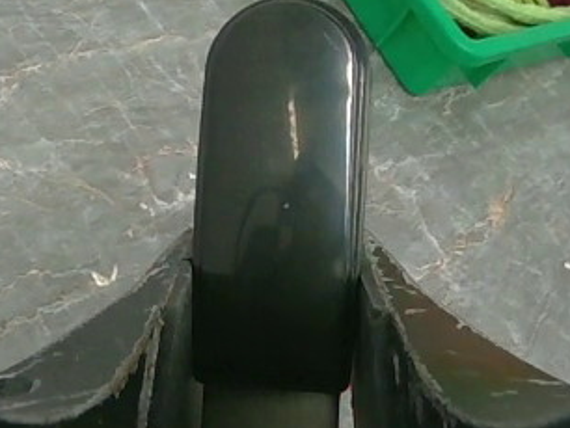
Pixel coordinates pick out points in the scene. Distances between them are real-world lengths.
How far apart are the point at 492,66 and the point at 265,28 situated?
35.7cm

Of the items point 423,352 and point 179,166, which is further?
point 179,166

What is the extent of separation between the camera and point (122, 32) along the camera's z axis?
37.6cm

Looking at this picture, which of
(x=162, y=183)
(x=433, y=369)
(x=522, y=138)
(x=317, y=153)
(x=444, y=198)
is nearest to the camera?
(x=433, y=369)

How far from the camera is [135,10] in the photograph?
387 mm

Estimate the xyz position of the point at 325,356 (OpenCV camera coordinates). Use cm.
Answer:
(0.7, 2.3, 12.2)

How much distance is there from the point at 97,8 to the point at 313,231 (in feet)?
0.974

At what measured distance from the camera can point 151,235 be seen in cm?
32.7

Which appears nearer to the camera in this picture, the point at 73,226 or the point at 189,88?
the point at 73,226

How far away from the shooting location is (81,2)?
374 mm

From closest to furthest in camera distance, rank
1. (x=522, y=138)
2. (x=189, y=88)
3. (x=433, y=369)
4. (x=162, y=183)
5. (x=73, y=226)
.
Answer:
(x=433, y=369)
(x=73, y=226)
(x=162, y=183)
(x=189, y=88)
(x=522, y=138)

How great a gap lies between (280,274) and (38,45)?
0.272 m

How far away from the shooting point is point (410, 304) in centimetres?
10.7

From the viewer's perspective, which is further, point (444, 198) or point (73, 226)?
point (444, 198)

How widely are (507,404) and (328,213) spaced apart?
5.7 centimetres

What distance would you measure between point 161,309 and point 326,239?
0.100 feet

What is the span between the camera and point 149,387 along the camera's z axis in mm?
87

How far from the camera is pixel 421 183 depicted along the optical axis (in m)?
0.423

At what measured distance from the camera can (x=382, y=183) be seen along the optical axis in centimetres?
40.8

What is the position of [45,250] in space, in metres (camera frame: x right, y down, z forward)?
(-0.098, 0.015, 0.301)

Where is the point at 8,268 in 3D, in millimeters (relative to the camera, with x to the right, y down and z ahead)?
(-109, 21, 291)

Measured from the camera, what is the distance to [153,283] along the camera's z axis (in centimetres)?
11.8
